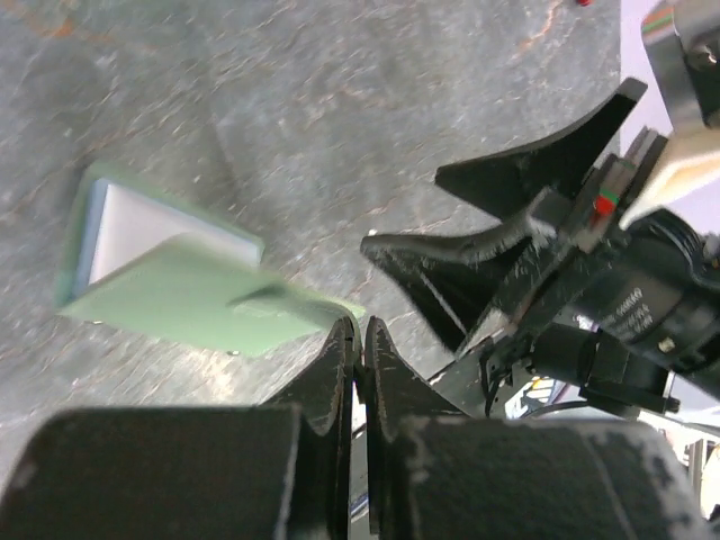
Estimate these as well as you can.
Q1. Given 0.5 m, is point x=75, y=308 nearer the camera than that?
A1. yep

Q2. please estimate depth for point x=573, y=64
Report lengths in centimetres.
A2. roughly 49.5 cm

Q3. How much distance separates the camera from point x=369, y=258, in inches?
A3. roughly 9.4 in

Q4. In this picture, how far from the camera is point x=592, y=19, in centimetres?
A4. roughly 50.9 cm

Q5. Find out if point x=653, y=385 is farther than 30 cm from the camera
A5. yep

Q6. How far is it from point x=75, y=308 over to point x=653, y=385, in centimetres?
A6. roughly 44.1 cm

